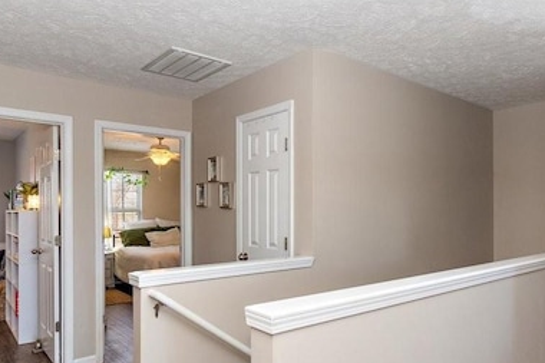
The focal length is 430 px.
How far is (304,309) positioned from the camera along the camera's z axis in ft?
4.39

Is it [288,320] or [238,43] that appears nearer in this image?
[288,320]

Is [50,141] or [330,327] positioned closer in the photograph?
[330,327]

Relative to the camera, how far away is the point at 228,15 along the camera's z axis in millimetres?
2510

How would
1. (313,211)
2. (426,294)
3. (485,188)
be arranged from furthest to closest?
(485,188) > (313,211) > (426,294)

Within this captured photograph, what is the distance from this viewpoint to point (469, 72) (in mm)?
3401

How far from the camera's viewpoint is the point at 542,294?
255 cm

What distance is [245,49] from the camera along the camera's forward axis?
3.02 metres

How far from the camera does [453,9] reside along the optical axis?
2350mm

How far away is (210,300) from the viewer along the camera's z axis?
2.42 meters

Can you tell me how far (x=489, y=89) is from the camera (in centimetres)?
387

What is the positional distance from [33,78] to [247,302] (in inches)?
100.0

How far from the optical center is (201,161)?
13.9 feet

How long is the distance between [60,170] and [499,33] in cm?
348

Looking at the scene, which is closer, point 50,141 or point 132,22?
point 132,22

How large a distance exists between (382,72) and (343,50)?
55 cm

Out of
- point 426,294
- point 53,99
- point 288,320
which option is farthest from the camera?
point 53,99

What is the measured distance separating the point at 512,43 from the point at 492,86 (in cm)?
105

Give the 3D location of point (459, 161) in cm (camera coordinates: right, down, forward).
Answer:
(188, -20, 416)

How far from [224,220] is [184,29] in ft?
5.60

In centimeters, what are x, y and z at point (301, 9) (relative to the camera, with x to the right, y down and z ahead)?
(17, -93, 241)

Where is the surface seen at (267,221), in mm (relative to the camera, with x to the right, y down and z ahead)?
(-28, 320, 3341)

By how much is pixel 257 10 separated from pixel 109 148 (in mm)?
6639
